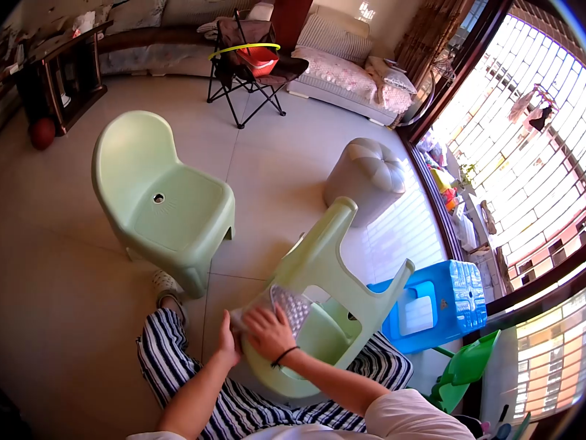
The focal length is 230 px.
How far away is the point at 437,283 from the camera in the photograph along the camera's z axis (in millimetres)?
658

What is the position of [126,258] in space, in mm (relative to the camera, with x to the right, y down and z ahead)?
(-695, 162, 745)

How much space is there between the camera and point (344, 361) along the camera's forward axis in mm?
499

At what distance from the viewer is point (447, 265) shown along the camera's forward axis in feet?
2.150

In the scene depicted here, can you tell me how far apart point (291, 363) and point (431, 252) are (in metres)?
2.678

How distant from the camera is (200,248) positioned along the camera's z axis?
0.587 metres

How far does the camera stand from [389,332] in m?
0.780

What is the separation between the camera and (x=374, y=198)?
3.074 feet

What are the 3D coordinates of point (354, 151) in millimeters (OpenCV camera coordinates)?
(284, -316, 982)

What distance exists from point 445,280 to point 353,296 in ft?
1.268

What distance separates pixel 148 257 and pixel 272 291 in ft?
1.318

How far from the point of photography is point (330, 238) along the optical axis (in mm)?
610

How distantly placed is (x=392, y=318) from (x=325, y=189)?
0.711 meters

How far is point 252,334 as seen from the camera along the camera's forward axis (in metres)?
0.438

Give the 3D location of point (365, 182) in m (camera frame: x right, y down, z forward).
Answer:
(0.308, -0.156, 0.909)

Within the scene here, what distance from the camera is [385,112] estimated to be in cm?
182.2

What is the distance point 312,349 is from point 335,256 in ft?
0.949
